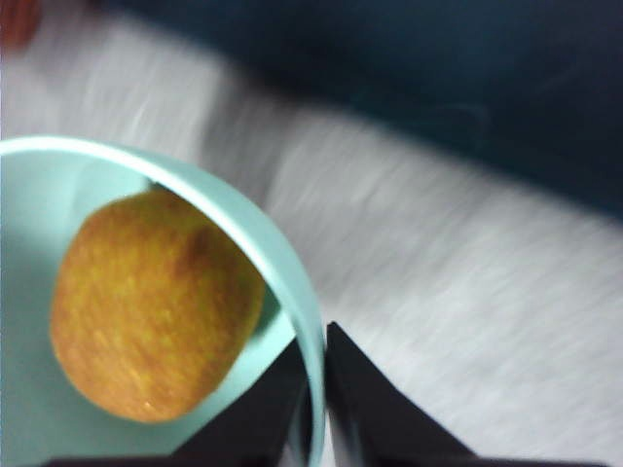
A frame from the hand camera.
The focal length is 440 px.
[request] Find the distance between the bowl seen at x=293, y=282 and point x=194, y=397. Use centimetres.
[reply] 4.9
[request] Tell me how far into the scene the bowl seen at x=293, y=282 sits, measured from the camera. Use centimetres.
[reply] 10.1
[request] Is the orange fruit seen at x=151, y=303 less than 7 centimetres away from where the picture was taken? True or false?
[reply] false
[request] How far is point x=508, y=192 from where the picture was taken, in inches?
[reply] 6.5
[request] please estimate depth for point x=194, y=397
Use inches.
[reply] 4.8
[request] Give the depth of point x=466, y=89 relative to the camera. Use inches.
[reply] 6.2
